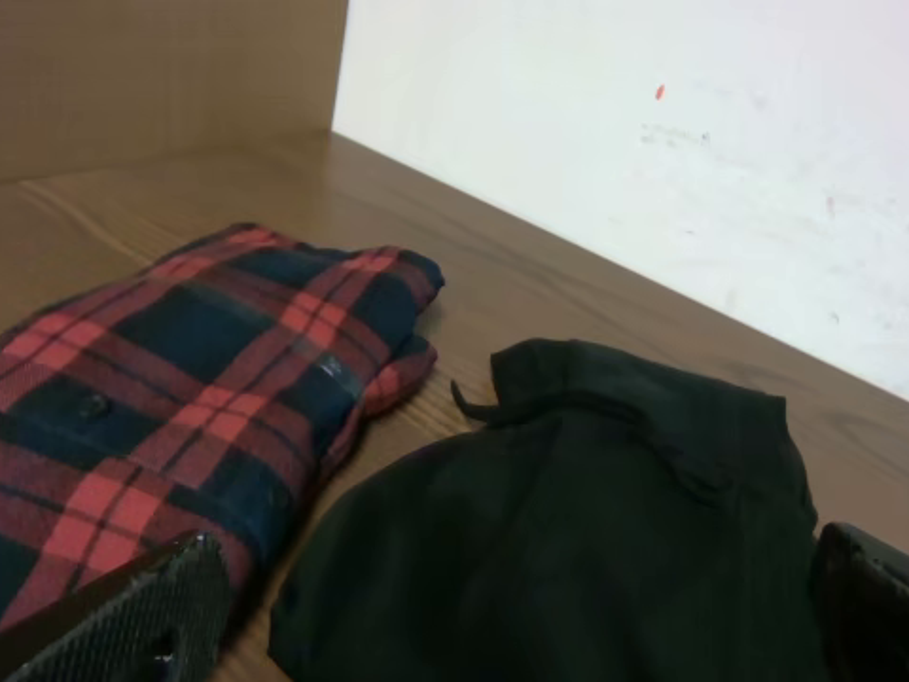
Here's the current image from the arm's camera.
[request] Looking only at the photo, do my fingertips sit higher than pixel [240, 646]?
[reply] Yes.
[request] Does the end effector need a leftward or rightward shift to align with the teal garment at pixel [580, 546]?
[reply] Looks like right.
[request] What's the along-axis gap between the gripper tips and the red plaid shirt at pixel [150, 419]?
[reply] 5.1 inches.
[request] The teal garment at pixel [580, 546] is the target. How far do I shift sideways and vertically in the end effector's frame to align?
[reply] The alignment correction needed for the teal garment at pixel [580, 546] in the gripper frame is 1.2 inches right and 4.4 inches down.
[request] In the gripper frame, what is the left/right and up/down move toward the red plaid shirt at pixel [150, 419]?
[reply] Move the gripper 5.4 inches left and 2.3 inches down.
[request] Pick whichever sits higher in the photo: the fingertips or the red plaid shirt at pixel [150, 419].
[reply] The red plaid shirt at pixel [150, 419] is higher in the photo.
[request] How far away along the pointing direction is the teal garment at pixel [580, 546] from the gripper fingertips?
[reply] About 4.6 inches along the axis.
